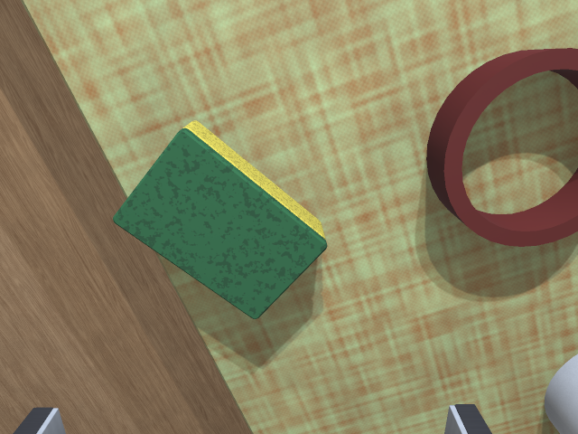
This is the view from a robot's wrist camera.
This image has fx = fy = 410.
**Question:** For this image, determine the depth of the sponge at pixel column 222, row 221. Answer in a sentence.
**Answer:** The sponge at pixel column 222, row 221 sits about 18.9 cm away.

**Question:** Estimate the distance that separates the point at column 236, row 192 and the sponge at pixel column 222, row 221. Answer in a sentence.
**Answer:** It comes to 1.6 cm.

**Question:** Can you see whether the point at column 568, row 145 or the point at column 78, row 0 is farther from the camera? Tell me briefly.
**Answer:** The point at column 568, row 145, I'd say.

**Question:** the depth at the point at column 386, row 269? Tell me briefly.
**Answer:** 23.6 cm.

